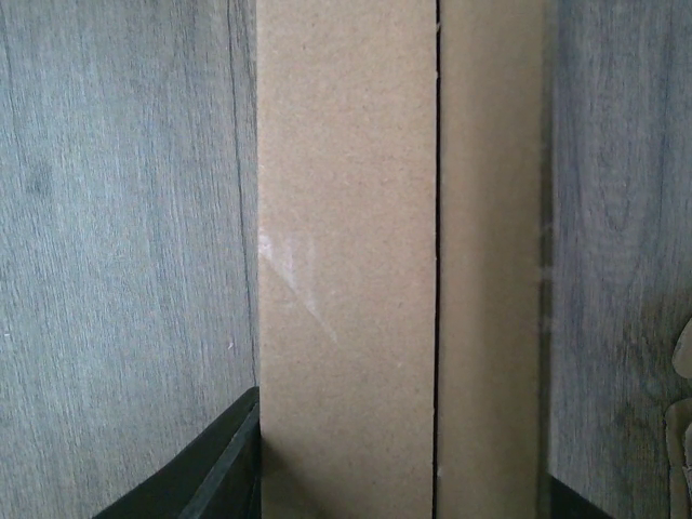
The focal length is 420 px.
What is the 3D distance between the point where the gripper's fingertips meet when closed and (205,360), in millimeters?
133

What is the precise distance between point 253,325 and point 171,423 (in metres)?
0.063

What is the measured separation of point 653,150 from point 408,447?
23.6 cm

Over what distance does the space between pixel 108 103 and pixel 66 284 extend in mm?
87

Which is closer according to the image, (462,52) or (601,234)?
(462,52)

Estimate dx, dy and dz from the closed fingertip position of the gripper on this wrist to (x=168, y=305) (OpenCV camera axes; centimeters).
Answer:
(-8.6, -1.2, 10.8)

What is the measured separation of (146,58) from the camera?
0.193m

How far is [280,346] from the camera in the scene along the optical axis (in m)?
0.072

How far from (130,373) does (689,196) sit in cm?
30.8

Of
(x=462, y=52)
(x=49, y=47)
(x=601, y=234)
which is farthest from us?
(x=601, y=234)

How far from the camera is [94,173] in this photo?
7.66 inches

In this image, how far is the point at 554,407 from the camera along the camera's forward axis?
0.754 feet

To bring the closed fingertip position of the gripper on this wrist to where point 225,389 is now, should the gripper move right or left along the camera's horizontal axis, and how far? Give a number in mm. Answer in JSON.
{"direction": "left", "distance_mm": 61}

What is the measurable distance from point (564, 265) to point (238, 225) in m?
0.171

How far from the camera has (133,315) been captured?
7.94 inches

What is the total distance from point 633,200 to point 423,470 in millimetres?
220

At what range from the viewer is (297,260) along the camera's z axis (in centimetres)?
7.0

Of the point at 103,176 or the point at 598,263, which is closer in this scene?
the point at 103,176

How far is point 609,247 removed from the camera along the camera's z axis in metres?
0.226

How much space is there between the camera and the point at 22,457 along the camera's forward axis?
20.1 cm

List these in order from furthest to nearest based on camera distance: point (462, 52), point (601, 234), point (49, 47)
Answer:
point (601, 234)
point (49, 47)
point (462, 52)

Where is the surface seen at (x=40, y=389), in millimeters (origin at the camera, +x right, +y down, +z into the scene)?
(-145, 62, 200)

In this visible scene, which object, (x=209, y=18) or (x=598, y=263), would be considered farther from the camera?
(x=598, y=263)

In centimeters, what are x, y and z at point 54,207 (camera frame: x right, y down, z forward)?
(-13.4, -2.4, 19.4)

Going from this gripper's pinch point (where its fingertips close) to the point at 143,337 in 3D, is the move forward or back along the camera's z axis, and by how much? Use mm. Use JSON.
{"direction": "forward", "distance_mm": 108}

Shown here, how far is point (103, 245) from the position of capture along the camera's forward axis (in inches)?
7.78

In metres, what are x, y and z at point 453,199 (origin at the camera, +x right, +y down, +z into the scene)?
(0.018, -0.010, 0.068)
